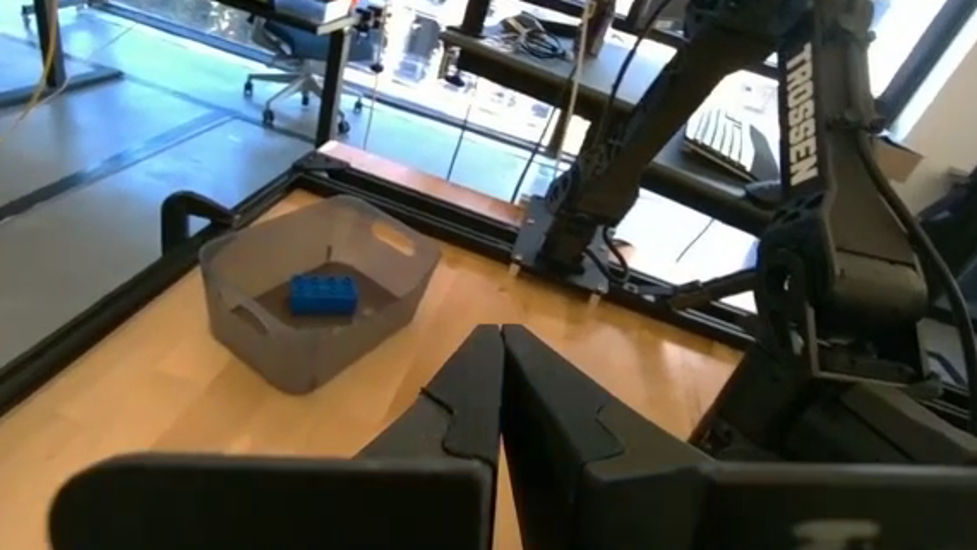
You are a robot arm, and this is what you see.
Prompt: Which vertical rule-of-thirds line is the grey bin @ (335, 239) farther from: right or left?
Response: right

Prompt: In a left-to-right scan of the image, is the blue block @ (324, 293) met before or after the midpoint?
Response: before

